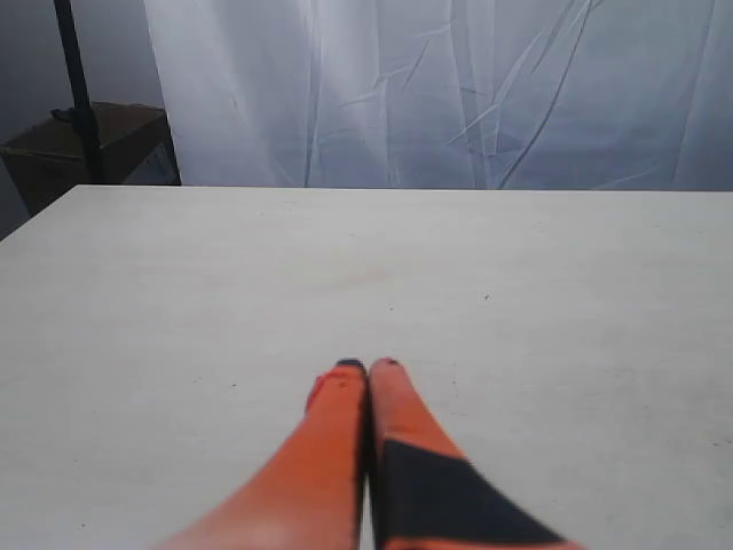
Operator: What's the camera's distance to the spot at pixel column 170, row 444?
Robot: 35.3 centimetres.
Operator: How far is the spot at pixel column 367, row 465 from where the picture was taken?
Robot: Depth: 10.2 centimetres.
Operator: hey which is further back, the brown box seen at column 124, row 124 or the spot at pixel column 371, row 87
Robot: The brown box seen at column 124, row 124, I'd say.
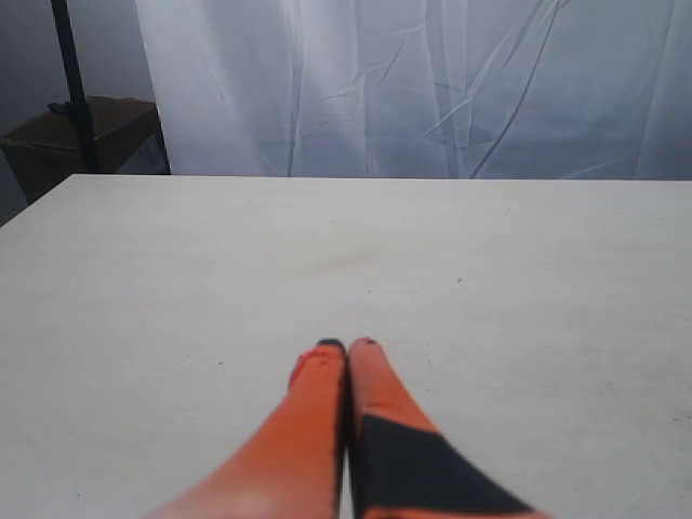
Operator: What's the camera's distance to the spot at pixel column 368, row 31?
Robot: 73.5 centimetres.
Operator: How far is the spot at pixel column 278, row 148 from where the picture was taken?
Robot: Depth: 80.9 centimetres.
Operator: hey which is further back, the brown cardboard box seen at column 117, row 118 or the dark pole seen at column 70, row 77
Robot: The brown cardboard box, I'd say.
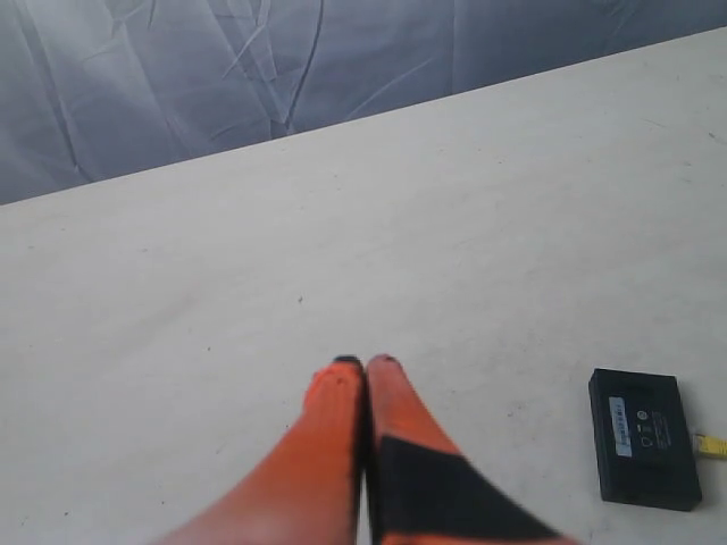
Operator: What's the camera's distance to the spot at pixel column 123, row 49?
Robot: 65.0 centimetres.
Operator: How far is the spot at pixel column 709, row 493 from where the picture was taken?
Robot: Depth: 35.8 centimetres.
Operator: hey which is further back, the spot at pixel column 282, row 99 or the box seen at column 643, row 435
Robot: The spot at pixel column 282, row 99, I'd say.
